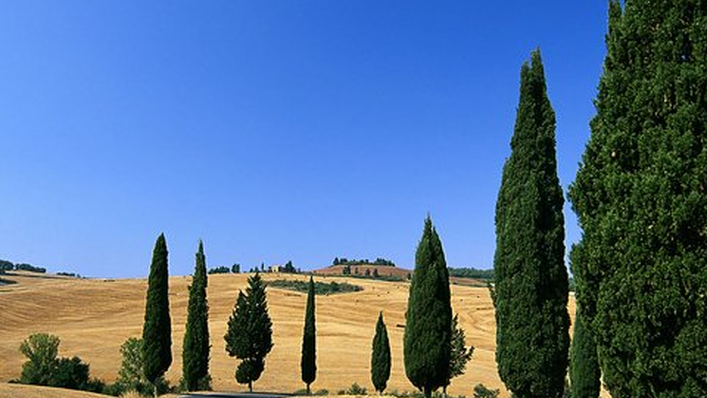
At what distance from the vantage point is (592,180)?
12.0m

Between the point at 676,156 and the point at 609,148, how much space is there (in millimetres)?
1644

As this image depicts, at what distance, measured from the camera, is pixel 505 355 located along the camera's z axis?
892 inches

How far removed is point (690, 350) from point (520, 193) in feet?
47.7

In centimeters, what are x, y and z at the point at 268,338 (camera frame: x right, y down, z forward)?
(-815, 1343, 5936)

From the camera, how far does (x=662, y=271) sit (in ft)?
31.8

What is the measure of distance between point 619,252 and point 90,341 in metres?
76.2

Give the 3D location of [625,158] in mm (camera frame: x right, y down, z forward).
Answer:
(4900, -725, 11137)

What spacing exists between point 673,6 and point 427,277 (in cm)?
2443

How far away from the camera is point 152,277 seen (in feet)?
158

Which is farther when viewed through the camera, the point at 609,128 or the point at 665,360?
the point at 609,128

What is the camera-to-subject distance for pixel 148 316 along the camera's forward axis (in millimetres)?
46919

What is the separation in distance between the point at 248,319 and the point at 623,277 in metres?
51.7

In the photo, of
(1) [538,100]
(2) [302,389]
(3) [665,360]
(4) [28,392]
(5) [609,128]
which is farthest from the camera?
(2) [302,389]

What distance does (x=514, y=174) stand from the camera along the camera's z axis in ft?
78.7

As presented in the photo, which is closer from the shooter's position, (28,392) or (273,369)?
(28,392)

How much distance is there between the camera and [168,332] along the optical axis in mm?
47309

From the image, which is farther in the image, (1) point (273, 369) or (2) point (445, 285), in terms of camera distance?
(1) point (273, 369)

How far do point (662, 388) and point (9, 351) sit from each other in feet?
238

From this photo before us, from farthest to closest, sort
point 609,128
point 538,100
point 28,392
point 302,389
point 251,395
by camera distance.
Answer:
point 302,389 → point 251,395 → point 28,392 → point 538,100 → point 609,128

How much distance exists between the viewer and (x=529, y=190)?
76.3ft

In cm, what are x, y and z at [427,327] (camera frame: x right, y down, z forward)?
(397, 689, 3289)

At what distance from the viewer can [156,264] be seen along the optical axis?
4827 cm
